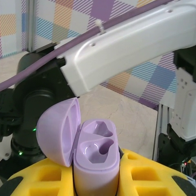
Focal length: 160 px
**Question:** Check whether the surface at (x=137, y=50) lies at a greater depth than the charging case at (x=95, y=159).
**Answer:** yep

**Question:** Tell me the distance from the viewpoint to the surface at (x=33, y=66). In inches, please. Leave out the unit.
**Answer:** 6.5

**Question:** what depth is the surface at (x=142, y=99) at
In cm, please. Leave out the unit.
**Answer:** 78.8

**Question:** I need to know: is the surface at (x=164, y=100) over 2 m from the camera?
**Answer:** nope

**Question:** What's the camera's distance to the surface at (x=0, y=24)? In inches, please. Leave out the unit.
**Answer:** 26.1

